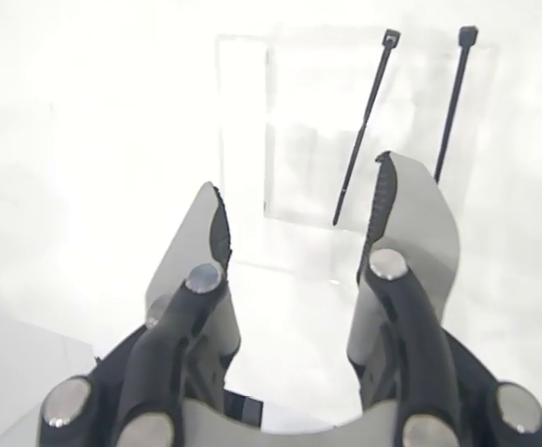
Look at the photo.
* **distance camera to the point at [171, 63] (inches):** 7.2
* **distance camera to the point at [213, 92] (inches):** 7.1
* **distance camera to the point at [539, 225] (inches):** 5.8
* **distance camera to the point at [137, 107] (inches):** 7.9
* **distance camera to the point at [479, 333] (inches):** 7.0
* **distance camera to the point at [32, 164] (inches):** 9.8
